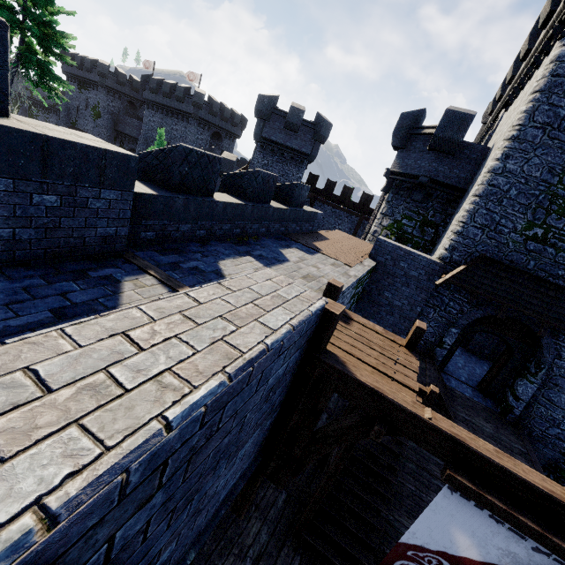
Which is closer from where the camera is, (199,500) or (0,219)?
(199,500)

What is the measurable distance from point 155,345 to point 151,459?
0.67 metres

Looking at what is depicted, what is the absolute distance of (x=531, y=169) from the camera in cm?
995

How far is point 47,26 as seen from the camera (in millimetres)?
15781

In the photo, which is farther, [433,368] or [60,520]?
[433,368]

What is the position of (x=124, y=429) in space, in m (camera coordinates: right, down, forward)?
(-0.68, 0.63, 1.21)

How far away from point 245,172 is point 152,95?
42.8 m

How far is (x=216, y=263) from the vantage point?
20.0ft

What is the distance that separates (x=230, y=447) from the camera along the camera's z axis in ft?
7.88

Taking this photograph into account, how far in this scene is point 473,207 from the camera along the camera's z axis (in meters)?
11.0

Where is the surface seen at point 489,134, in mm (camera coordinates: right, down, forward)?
(12217, -8727, 16672)

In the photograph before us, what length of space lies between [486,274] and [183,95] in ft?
136

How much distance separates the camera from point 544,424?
11172mm

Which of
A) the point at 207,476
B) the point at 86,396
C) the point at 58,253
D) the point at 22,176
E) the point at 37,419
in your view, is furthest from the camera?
the point at 58,253

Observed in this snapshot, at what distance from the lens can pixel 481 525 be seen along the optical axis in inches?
110

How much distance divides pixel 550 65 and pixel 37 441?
49.9 feet

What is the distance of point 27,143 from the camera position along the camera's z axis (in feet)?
10.5

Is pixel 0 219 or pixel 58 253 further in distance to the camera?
pixel 58 253

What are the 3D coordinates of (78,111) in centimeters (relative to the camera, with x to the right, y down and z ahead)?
(-3482, -2910, 4812)

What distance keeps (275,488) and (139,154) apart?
9.52 meters

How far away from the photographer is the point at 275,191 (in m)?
11.4

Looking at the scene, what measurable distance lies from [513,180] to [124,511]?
1360 cm

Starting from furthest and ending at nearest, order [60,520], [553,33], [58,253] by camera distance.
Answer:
[553,33]
[58,253]
[60,520]
